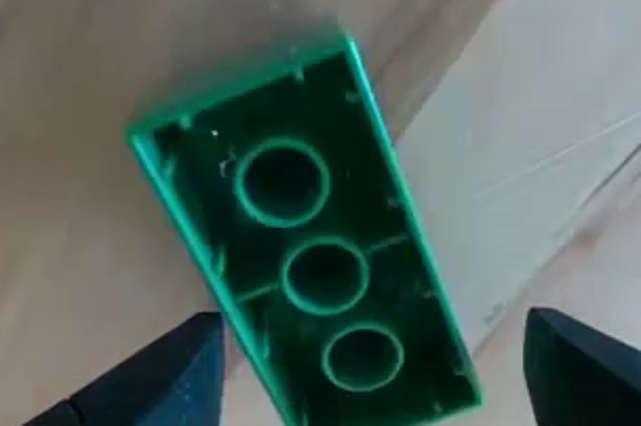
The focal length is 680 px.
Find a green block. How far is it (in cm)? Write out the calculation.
Position in the image: (268, 159)
Edges: (212, 287), (414, 213)
Size in pixels = sqrt((414 - 212)^2 + (287 - 213)^2) = 215 px
Physical size ≈ 3.1 cm
Depth = focal length * physical size / size in pixels = 680 * 3.1 / 215 = 9.8 cm
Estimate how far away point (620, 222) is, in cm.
12.8
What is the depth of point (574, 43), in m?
0.113
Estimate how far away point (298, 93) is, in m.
0.092
